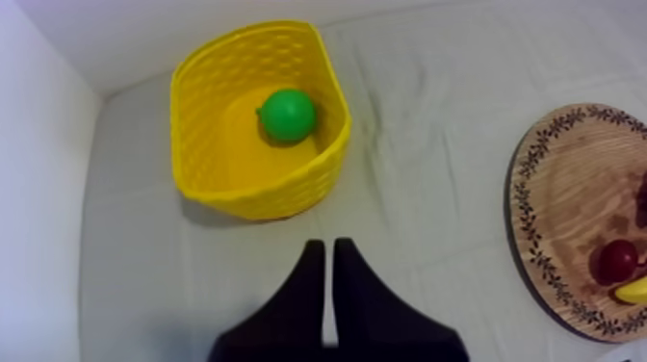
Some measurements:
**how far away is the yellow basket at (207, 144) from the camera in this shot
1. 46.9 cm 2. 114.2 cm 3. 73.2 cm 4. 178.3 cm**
1

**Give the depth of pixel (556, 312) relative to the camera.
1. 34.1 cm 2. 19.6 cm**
1

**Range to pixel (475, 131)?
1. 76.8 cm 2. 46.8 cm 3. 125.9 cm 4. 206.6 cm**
2

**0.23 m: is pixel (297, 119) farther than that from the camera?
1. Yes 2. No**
1

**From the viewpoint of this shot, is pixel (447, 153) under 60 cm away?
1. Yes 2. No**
1

